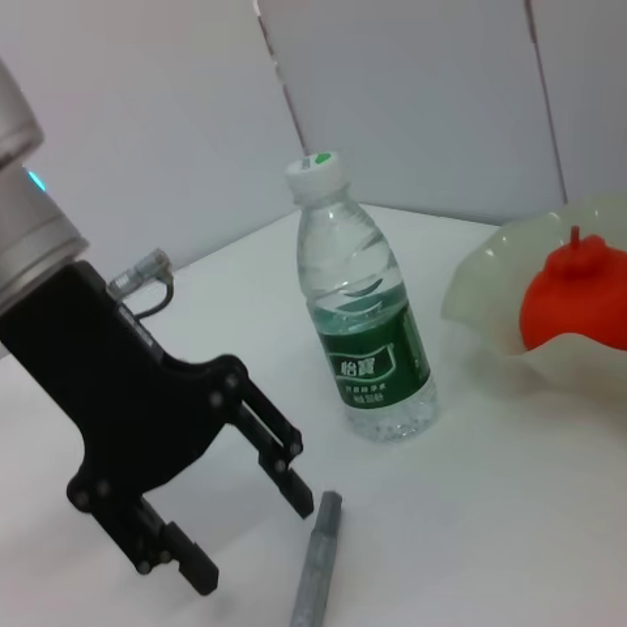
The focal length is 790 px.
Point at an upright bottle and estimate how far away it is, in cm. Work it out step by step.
Location: (359, 321)
Edge pixels: (309, 155), (403, 438)
Size in pixels = √((403 - 309)² + (438 - 155)²) = 298 px
Actual size ≈ 17.9 cm
Depth = focal length × actual size / size in pixels = 790 × 17.9 / 298 = 47.5 cm
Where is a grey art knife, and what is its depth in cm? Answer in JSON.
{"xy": [316, 563], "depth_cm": 40.3}
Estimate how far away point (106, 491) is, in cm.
34.9
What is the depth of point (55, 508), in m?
0.540
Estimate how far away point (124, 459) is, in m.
0.345
